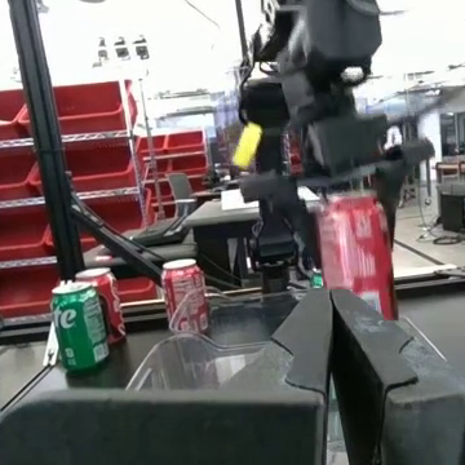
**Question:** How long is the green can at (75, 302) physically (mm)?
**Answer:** approx. 133 millimeters

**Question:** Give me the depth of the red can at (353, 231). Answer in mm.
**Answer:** approx. 365 millimeters

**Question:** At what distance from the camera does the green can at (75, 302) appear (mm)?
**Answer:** approx. 611 millimeters

